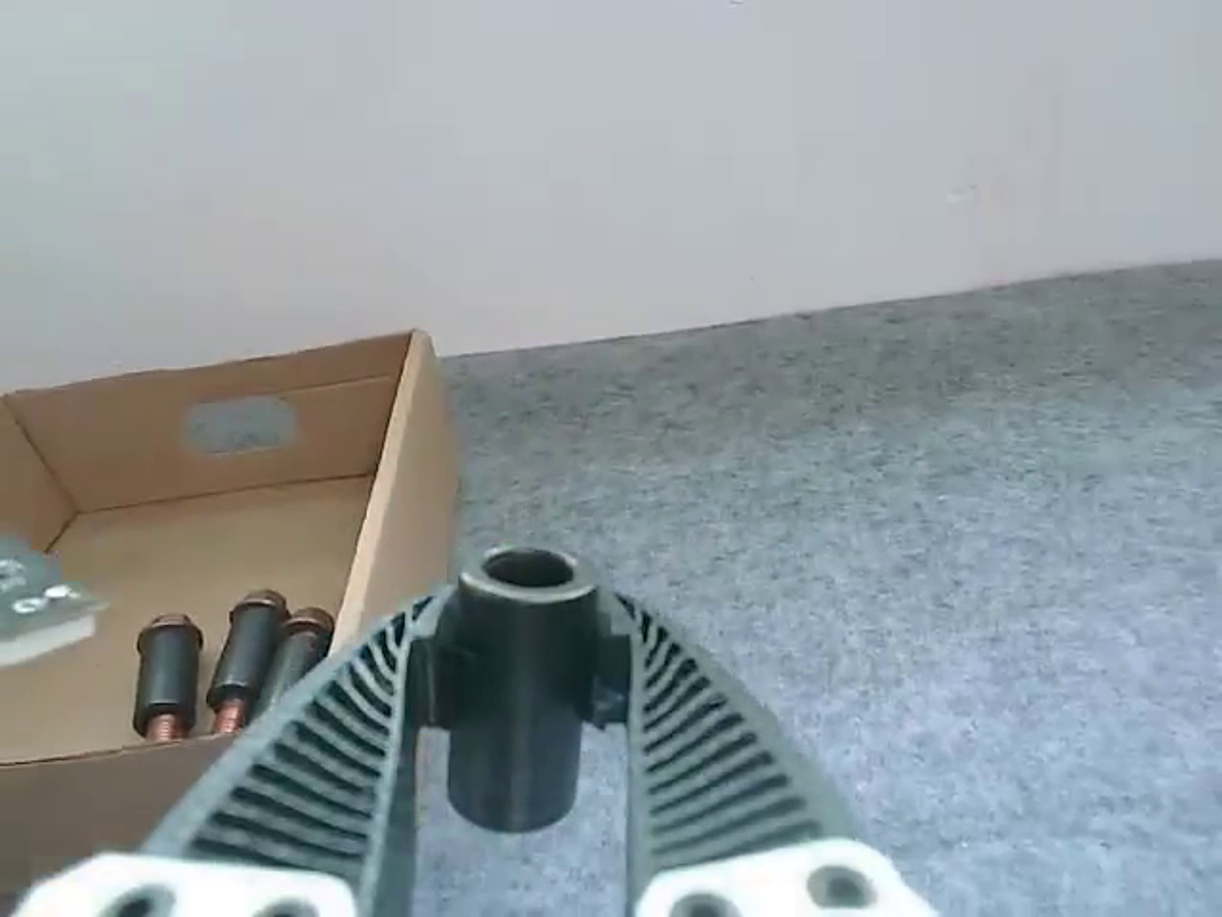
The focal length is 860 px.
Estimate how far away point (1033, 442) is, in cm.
35.3
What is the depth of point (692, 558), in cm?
32.5
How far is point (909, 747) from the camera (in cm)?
24.6
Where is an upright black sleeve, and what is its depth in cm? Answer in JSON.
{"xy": [522, 747], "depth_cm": 12.2}
